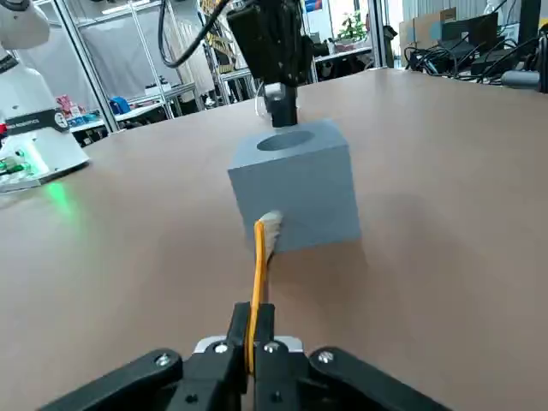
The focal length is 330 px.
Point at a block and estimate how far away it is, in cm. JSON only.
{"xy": [295, 183], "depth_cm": 24.5}
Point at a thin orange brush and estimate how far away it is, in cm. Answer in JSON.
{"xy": [258, 270], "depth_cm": 16.2}
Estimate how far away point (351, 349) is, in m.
0.17
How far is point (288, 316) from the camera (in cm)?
20.9
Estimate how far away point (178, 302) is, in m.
0.25
